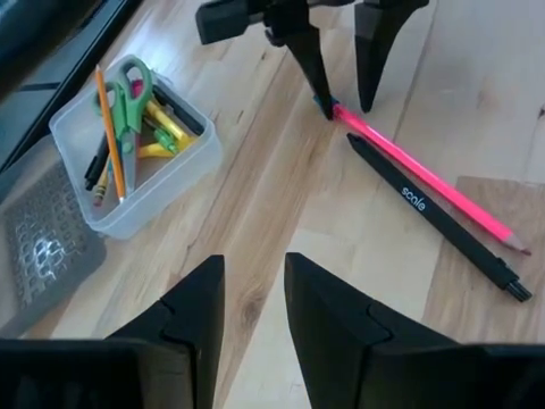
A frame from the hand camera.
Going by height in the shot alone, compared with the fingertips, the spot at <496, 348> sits lower.
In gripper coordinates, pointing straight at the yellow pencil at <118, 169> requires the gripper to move down.
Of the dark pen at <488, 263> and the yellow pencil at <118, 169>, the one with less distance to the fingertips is the dark pen.
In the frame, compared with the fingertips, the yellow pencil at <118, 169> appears higher.
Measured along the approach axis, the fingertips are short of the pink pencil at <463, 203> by 10 cm.
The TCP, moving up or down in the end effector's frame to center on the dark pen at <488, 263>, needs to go 3 cm down.
